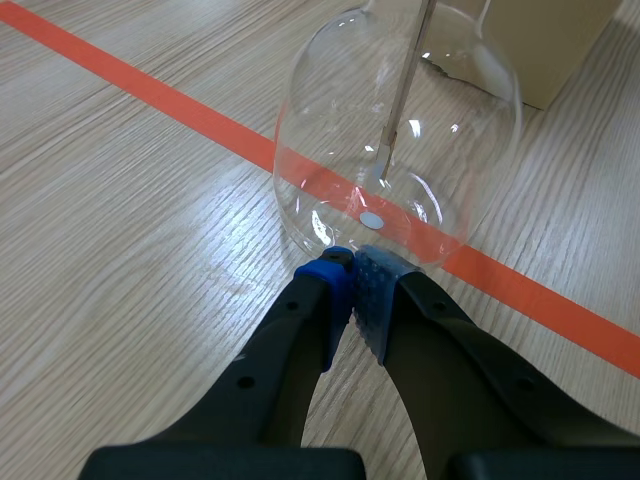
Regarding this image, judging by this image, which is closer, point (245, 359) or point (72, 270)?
point (245, 359)

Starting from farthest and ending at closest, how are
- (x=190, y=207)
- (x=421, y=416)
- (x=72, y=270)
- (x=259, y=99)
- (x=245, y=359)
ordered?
(x=259, y=99) > (x=190, y=207) > (x=72, y=270) > (x=421, y=416) > (x=245, y=359)

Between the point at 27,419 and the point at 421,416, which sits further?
the point at 27,419

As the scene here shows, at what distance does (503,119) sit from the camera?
9.80 inches

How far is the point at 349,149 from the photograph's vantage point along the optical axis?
0.799 feet

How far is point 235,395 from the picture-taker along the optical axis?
0.251 ft

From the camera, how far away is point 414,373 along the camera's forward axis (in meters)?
0.113

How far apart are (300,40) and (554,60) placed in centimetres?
16.6

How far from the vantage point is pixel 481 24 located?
9.42 inches

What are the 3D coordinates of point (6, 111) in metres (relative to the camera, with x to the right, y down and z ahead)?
(-0.182, -0.078, 0.223)

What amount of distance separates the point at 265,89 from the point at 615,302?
0.735 ft

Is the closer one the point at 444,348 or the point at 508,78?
the point at 444,348

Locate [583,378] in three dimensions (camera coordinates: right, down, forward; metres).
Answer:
(0.109, 0.055, 0.163)

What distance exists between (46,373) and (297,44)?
247 mm

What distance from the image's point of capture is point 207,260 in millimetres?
180

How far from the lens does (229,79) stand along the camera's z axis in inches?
9.84

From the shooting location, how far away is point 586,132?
0.250 metres

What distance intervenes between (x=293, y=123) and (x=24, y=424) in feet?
0.644

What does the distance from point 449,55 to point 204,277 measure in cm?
21.9

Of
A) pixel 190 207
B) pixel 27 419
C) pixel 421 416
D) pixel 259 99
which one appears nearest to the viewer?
pixel 421 416

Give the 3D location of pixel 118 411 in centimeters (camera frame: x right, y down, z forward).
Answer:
(-7.6, 6.1, 14.5)

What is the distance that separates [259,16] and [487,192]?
8.35 inches

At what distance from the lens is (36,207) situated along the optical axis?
0.623 feet
